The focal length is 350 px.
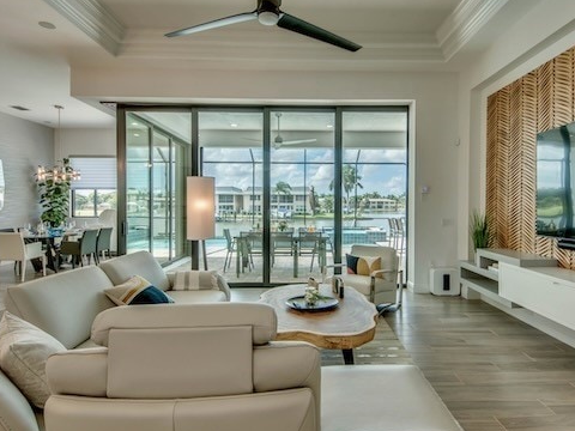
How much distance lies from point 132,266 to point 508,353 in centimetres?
345

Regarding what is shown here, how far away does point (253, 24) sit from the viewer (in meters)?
4.29

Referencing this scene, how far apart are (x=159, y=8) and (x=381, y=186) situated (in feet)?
12.6

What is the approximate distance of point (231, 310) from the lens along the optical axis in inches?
46.9

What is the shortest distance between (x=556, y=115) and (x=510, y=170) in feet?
2.92

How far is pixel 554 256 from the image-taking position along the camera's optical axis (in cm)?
330

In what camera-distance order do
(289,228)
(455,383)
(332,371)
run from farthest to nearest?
1. (289,228)
2. (455,383)
3. (332,371)

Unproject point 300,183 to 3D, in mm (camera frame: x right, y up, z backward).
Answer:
(221, 512, -5561)

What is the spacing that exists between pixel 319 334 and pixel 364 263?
207 cm

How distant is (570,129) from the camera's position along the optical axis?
2.79m

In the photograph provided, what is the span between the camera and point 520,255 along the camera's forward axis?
3528 millimetres

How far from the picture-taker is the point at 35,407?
1.47m

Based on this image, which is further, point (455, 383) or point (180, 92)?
point (180, 92)

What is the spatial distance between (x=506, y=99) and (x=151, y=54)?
15.2 ft

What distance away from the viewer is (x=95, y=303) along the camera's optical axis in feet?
8.64

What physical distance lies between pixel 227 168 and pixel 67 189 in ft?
17.6

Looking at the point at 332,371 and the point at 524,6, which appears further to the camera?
the point at 524,6

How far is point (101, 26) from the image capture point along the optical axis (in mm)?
4215

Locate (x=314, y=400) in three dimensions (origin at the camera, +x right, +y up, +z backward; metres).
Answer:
(0.09, -0.60, -1.16)

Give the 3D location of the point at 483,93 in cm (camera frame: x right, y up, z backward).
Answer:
(272, 169, -458)

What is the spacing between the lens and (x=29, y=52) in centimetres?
468

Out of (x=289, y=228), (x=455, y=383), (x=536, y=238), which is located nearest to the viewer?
(x=455, y=383)

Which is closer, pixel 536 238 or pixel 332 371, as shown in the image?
pixel 332 371
